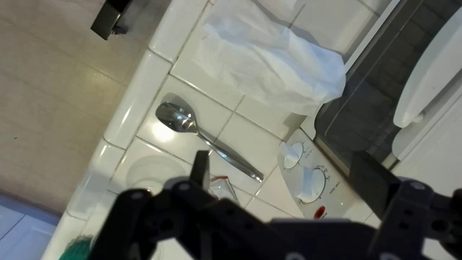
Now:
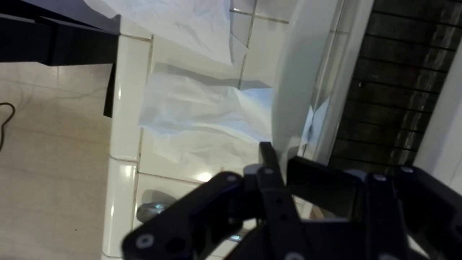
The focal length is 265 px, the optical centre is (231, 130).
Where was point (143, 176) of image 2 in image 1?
[172, 79]
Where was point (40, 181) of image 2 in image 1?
out of view
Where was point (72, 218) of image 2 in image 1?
[14, 124]
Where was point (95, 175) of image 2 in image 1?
[56, 89]
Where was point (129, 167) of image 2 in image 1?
[163, 65]
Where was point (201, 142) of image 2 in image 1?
[242, 66]
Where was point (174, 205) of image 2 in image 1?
on the gripper
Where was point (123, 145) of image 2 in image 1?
[168, 43]
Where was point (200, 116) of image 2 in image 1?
[254, 41]
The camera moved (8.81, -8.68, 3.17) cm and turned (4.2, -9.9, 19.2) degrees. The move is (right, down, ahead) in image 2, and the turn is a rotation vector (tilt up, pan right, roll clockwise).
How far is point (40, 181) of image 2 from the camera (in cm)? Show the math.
In image 1: out of view, so can't triangulate
Estimated depth: about 136.0 cm
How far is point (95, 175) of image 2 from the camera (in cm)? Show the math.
In image 1: (56, 89)
Lens distortion: small
Without the rotation = (56, 89) rotated by (-4.2, 9.9, -19.2) degrees = (115, 158)
Shift in x = 115 - 95 = 20 px
Pixels from centre = 115 - 231 = -116 px
Depth = (focal length * move right - pixels from centre * move ahead) / shift = (265 * 8.81 - (-116) * 3.17) / 20 = (2334.65 - (-367.72)) / 20 = 2702.37 / 20 = 135.1 cm
